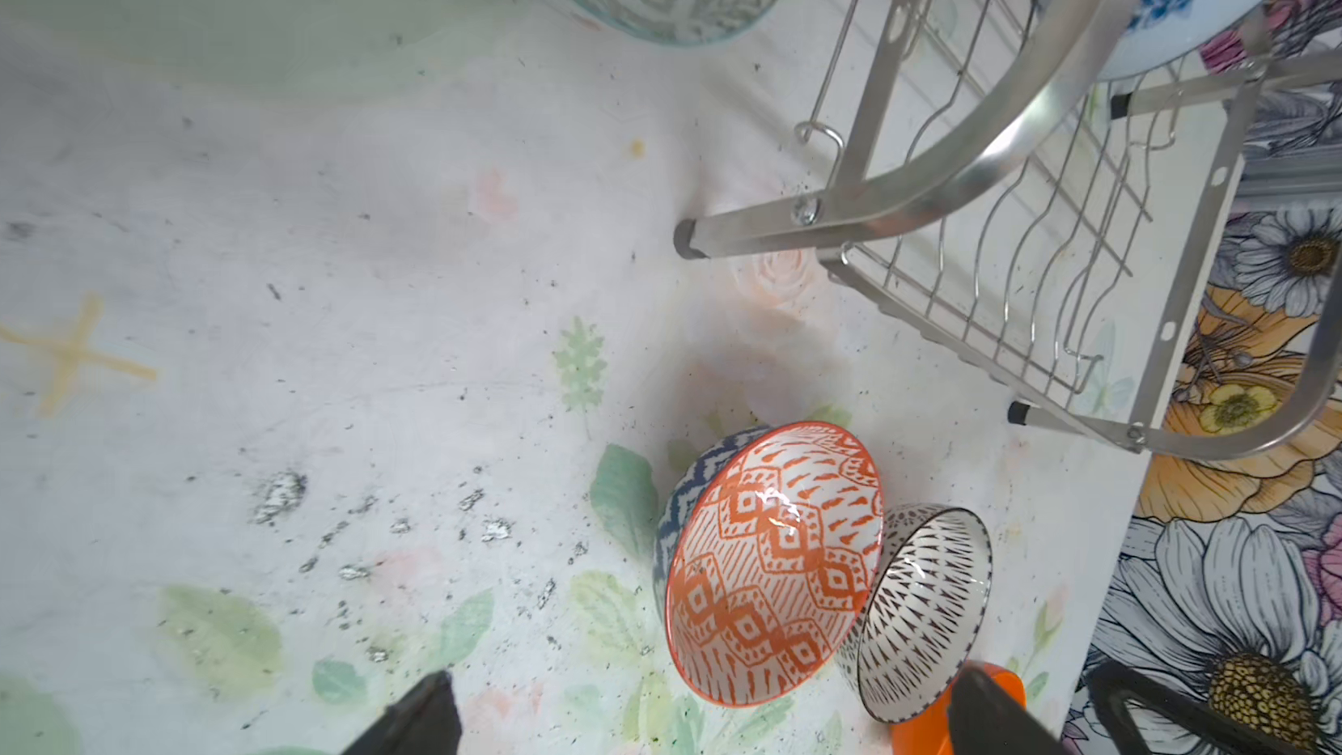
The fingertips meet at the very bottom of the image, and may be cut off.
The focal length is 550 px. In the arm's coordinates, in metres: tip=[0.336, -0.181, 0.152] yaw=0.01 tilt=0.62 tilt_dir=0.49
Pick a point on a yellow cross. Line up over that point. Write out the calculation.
Yellow cross: at (70, 354)
Where the gripper would land: (502, 470)
Gap right in the picture ≈ -0.108 m
Gap up in the picture ≈ 0.049 m
Picture right, in the arm's axes = (cos(yaw), sin(yaw)) = (cos(0.01), sin(0.01)) = (1.000, 0.010)
Picture up, in the arm's axes = (-sin(yaw), cos(yaw)) = (-0.010, 1.000)
Move = gap right × picture right + gap up × picture up = -0.108 × (1.000, 0.010) + 0.049 × (-0.010, 1.000) = (-0.108, 0.048) m
Goal = tip + move = (0.336, -0.181) + (-0.108, 0.048) = (0.228, -0.133) m
Distance to move = √((-0.108)² + 0.048²) = 0.118 m
Lined up before moving (within 0.02 m)? 0.118 ≥ 0.02, so no
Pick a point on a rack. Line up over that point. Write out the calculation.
Rack: at (987, 181)
Where the gripper would land: (502, 470)
Gap right in the picture ≈ 0.085 m
Gap up in the picture ≈ 0.089 m
Picture right, in the arm's axes = (cos(yaw), sin(yaw)) = (cos(0.01), sin(0.01)) = (1.000, 0.010)
Picture up, in the arm's axes = (-sin(yaw), cos(yaw)) = (-0.010, 1.000)
Move = gap right × picture right + gap up × picture up = 0.085 × (1.000, 0.010) + 0.089 × (-0.010, 1.000) = (0.084, 0.090) m
Goal = tip + move = (0.336, -0.181) + (0.084, 0.090) = (0.420, -0.091) m
Distance to move = √(0.084² + 0.090²) = 0.123 m
Lined up before moving (within 0.02 m)? 0.123 ≥ 0.02, so no
